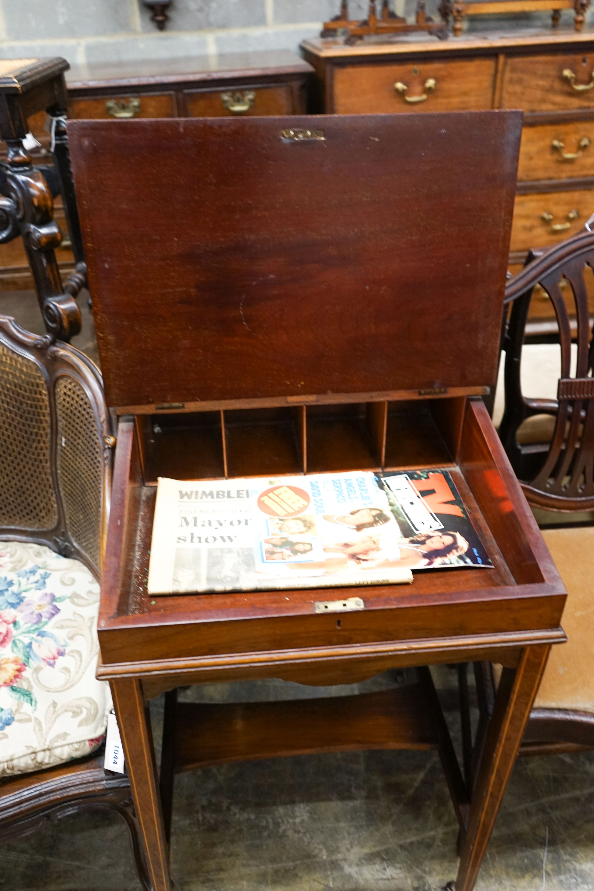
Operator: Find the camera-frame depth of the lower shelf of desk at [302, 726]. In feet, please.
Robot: approx. 5.1 feet
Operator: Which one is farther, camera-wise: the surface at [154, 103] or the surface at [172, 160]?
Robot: the surface at [154, 103]
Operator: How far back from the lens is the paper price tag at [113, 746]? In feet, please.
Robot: approx. 4.3 feet
